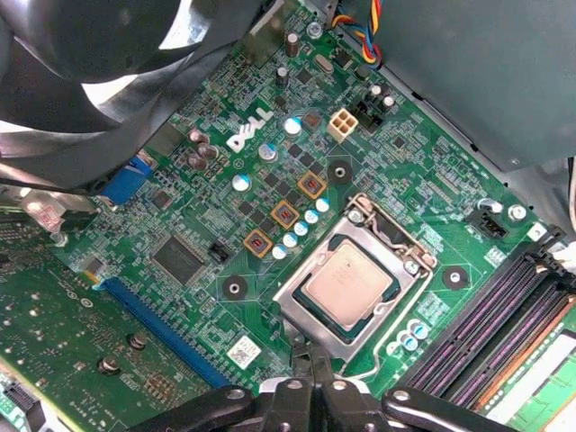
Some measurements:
Of the metal-framed socket at [294, 302] and the spot at [116, 20], the one with the larger depth is the metal-framed socket at [294, 302].
Between the spot at [432, 17] and the motherboard at [180, 207], the one closer to the camera is the spot at [432, 17].
From the motherboard at [180, 207] to the cpu at [348, 283] it is 8.8 cm.
